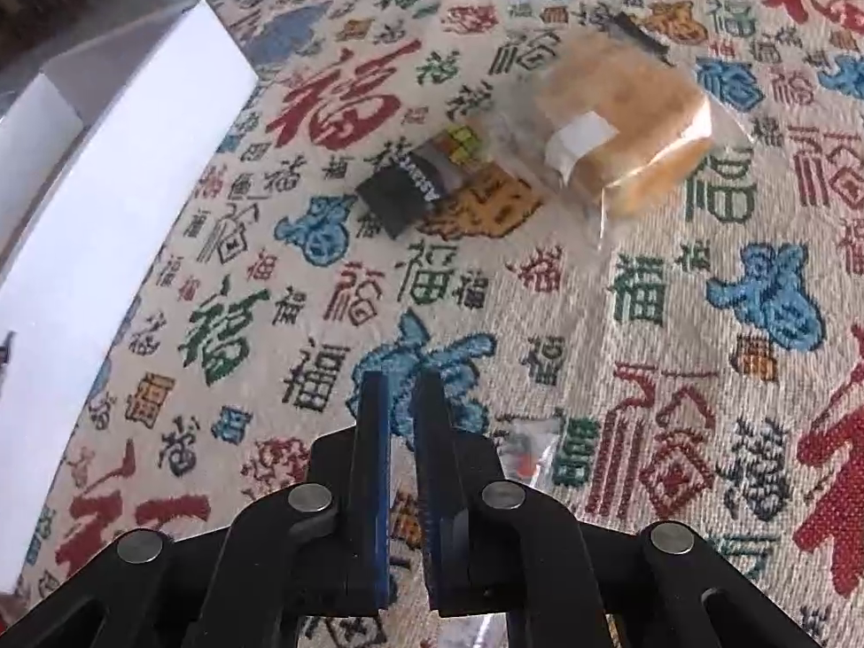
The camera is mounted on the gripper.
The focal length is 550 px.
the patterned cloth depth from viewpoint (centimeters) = 17.4
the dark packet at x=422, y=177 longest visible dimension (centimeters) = 7.7
